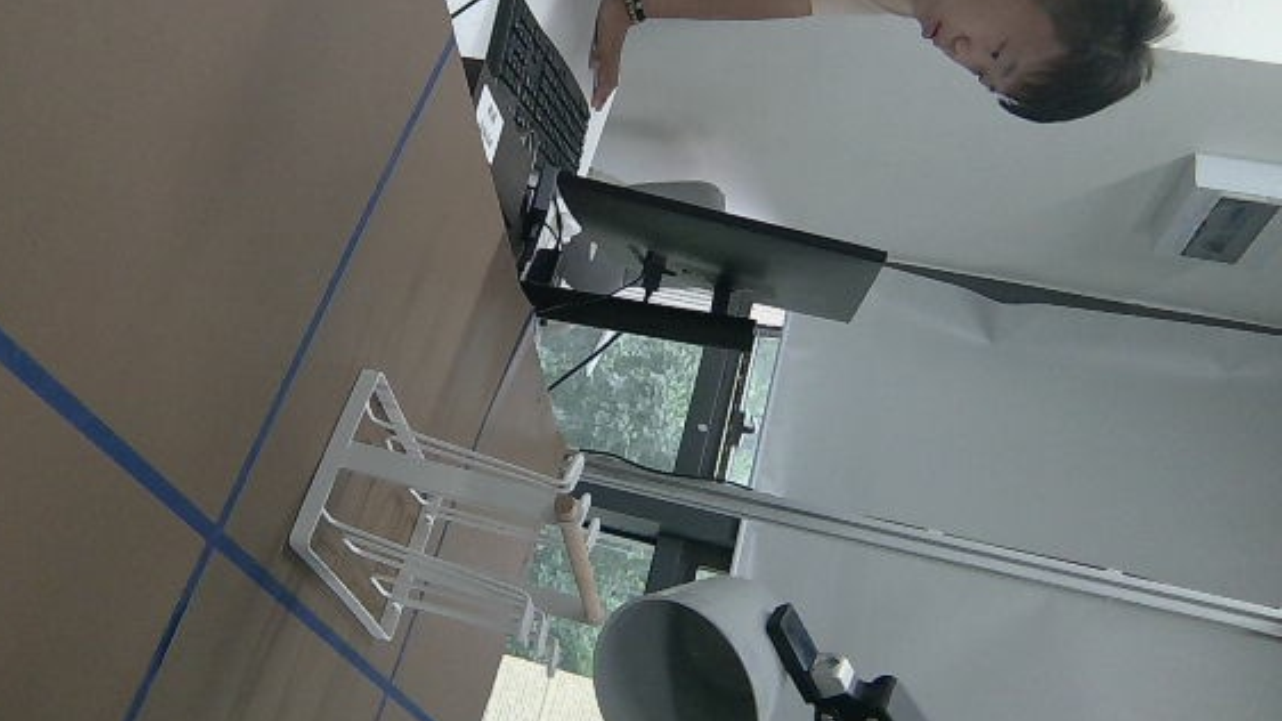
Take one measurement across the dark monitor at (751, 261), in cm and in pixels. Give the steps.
Actual size ~ 31.5 cm
Opposite edges: (576, 217), (868, 291)
Apparent size = sqrt((868 - 576)**2 + (291 - 217)**2) = 301 px
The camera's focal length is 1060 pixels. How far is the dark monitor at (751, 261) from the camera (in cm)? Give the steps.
Depth = focal length * actual size / apparent size = 1060 * 31.5 / 301 = 110.9 cm
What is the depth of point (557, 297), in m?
1.26
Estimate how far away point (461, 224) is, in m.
0.89
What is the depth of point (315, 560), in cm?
70.1
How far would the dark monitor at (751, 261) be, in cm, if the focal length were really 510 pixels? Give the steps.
Depth = focal length * actual size / apparent size = 510 * 31.5 / 301 = 53.4 cm
